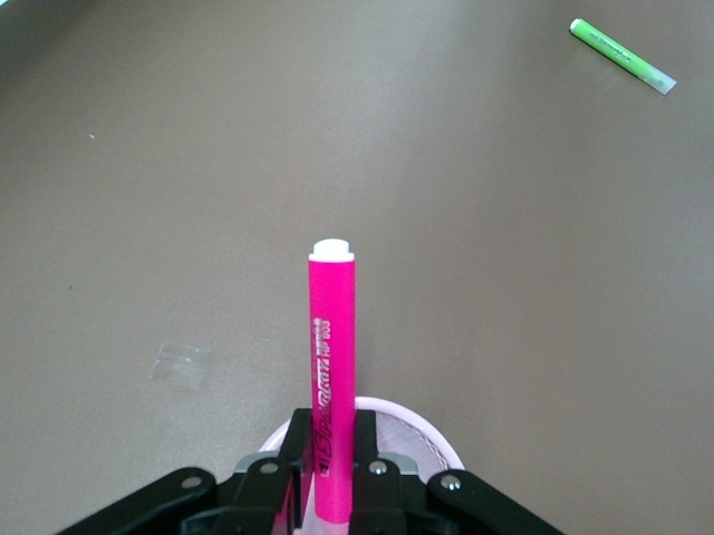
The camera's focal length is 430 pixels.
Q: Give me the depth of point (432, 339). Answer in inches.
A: It's about 11.5 in away.
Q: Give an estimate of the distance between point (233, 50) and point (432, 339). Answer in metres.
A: Roughly 0.310 m.
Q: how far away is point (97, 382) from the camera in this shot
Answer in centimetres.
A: It's roughly 24.7 cm from the lens.
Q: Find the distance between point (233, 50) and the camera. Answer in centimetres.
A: About 38.7 cm.
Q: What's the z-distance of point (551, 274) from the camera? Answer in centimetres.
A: Maybe 33.2 cm.
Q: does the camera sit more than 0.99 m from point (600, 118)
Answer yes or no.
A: No.
